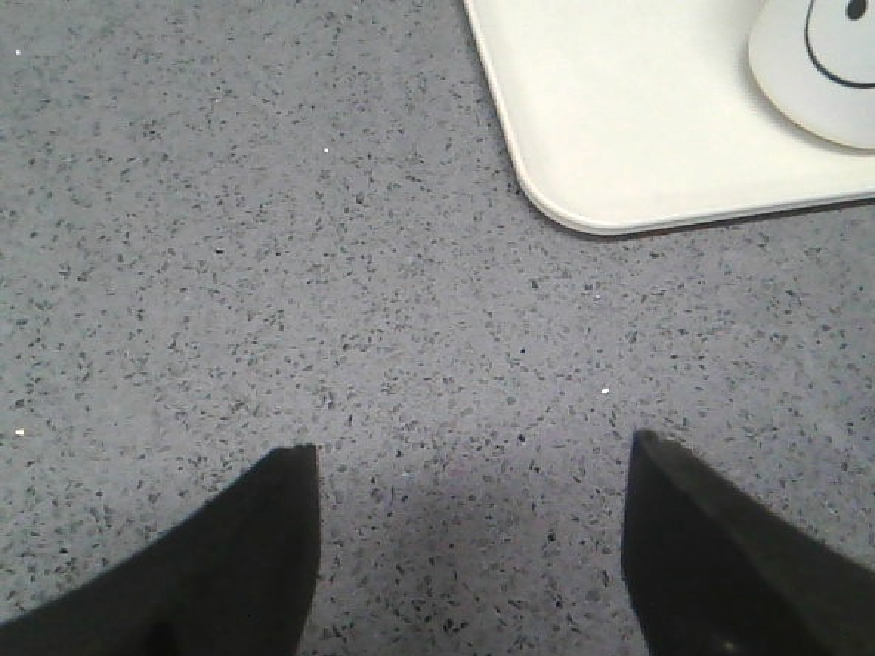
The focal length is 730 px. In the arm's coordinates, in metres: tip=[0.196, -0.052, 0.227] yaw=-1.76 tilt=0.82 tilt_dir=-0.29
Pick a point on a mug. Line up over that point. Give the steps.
Mug: at (852, 70)
Where the gripper would land: (417, 600)
Offset right in the picture ≈ 0.143 m
Offset up in the picture ≈ 0.182 m
Picture right, in the arm's axes = (cos(yaw), sin(yaw)) = (cos(-1.76), sin(-1.76)) = (-0.188, -0.982)
Picture up, in the arm's axes = (-sin(yaw), cos(yaw)) = (0.982, -0.188)
Move = offset right × picture right + offset up × picture up = 0.143 × (-0.188, -0.982) + 0.182 × (0.982, -0.188) = (0.152, -0.175) m
Target = tip + move = (0.196, -0.052) + (0.152, -0.175) = (0.348, -0.227) m
Distance to move = √(0.152² + (-0.175)²) = 0.232 m
Lined up already (within 0.02 m)? 0.232 ≥ 0.02, so no
